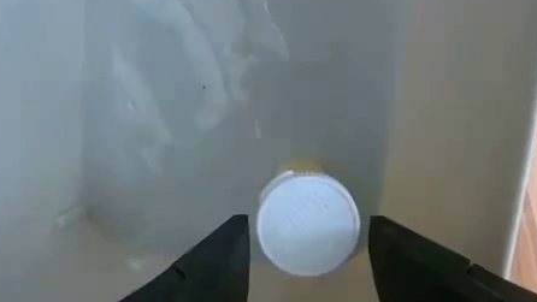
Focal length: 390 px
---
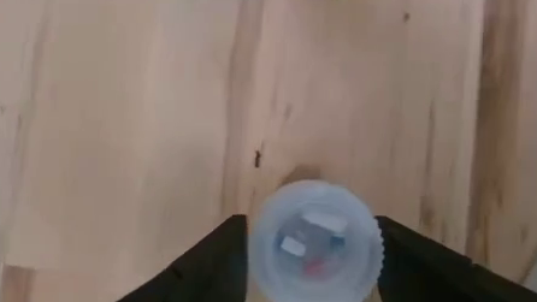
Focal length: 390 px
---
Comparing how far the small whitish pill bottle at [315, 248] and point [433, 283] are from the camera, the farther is the small whitish pill bottle at [315, 248].
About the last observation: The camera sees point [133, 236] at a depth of 6.2 inches.
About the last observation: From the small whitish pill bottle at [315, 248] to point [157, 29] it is 4.9 inches.
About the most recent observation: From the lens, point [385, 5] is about 6.5 inches away.
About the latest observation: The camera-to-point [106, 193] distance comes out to 6.3 inches.
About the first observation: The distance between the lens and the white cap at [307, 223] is 4.1 inches.
